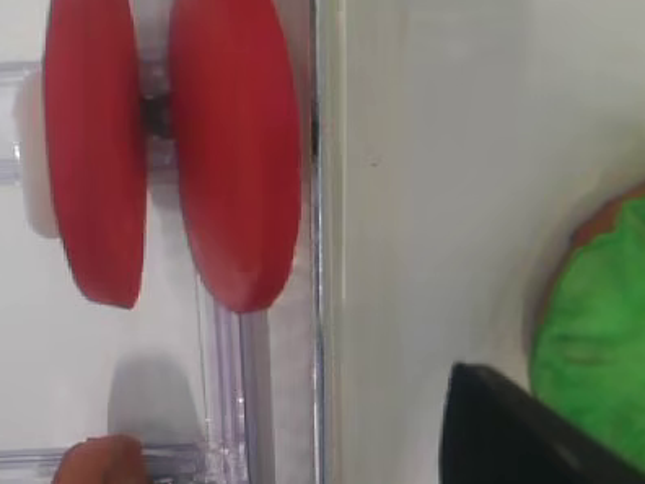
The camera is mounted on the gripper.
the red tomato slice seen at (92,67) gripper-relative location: left 0.023 m, then up 0.040 m, then forward 0.050 m
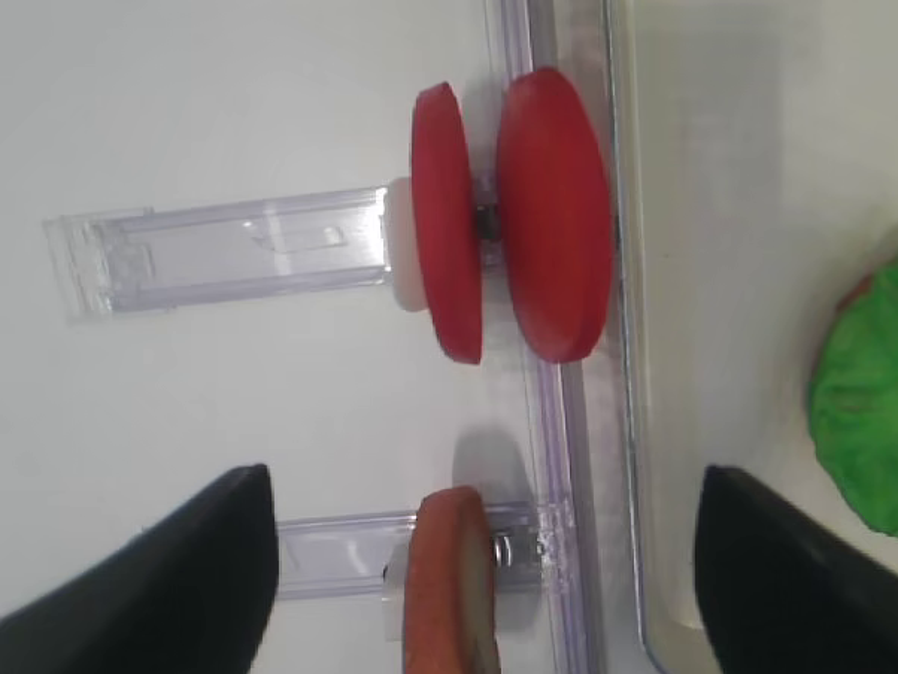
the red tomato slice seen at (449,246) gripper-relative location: left 0.008 m, then up 0.022 m, then forward 0.073 m
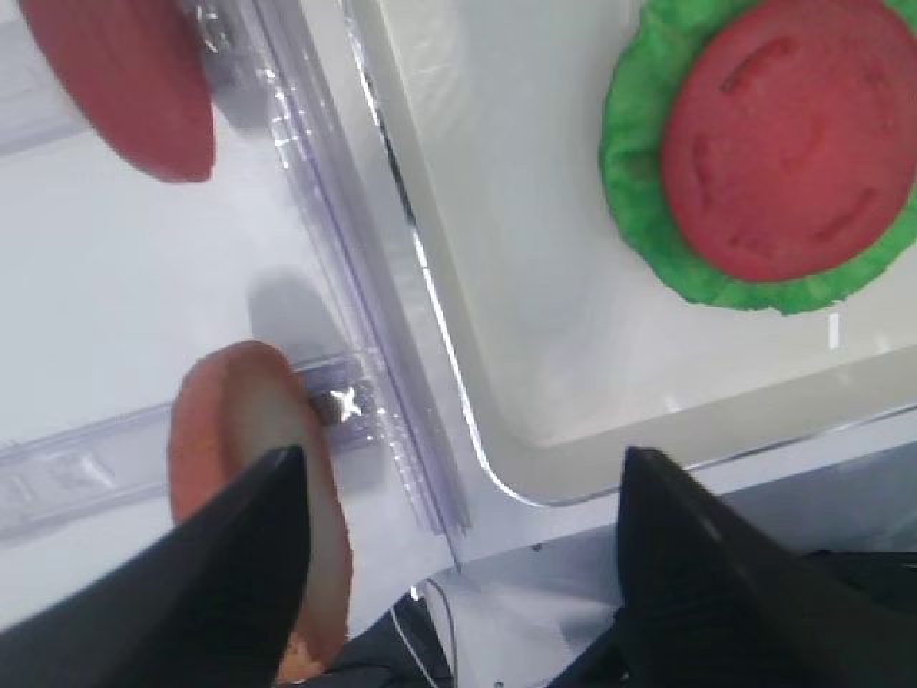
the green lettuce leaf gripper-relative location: right 0.062 m, then up 0.072 m, then forward 0.114 m
